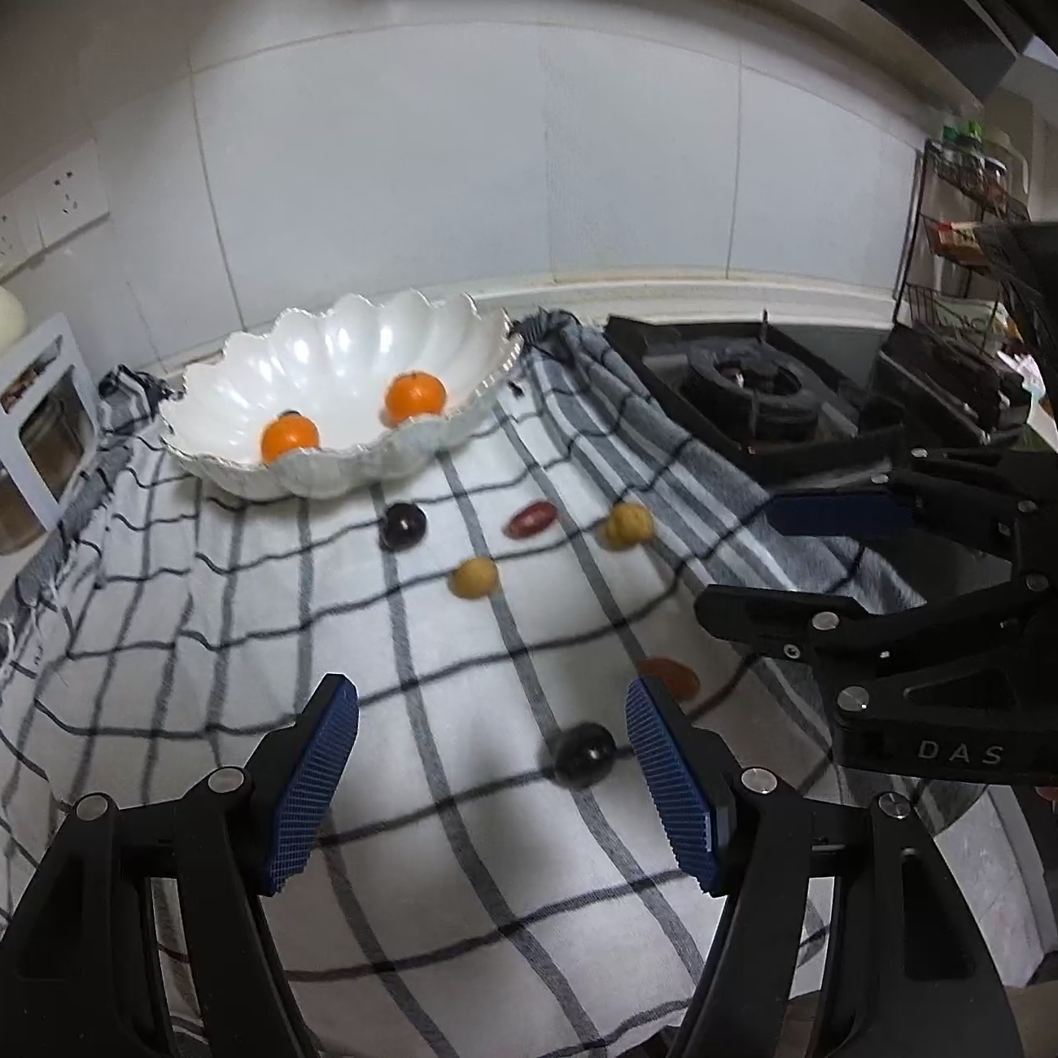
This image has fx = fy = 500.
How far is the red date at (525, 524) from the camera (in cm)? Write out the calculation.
Actual size ≈ 3.4 cm
Edge pixels: (508, 536), (555, 506)
Size in the image = sqrt((555 - 508)^2 + (536 - 506)^2) = 56 px
Distance from the camera = focal length * actual size / size in the image = 500 * 3.4 / 56 = 30.4 cm
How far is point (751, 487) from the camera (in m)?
0.260
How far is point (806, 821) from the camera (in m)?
0.061
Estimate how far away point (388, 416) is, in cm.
38.5
